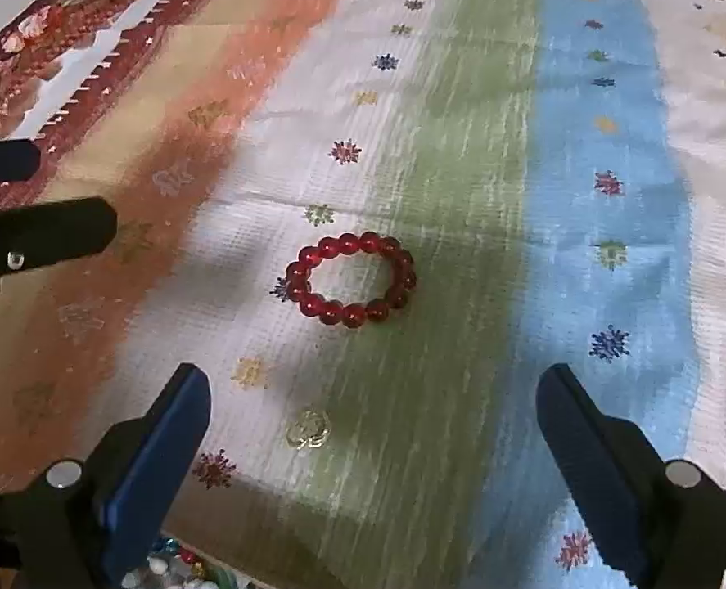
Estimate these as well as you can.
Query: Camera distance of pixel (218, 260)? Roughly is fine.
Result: 32 cm
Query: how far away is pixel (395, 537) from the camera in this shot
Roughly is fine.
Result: 22 cm
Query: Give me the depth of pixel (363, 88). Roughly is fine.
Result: 39 cm
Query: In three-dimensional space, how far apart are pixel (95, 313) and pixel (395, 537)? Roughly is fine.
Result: 23 cm
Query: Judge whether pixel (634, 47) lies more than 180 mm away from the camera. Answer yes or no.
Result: yes
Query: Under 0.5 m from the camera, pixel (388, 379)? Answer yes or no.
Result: yes
